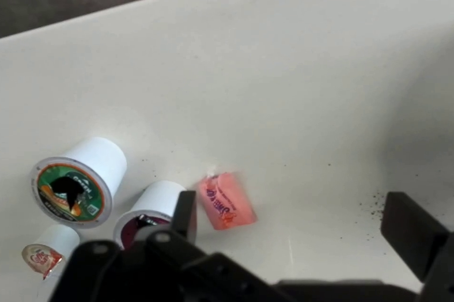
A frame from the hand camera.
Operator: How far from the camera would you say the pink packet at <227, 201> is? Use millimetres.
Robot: Approximately 241 millimetres
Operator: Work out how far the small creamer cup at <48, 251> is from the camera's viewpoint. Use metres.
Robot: Approximately 0.251 metres
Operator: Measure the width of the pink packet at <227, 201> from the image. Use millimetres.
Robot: Approximately 32 millimetres
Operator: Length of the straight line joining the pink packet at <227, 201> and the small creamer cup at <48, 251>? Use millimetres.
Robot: Approximately 135 millimetres
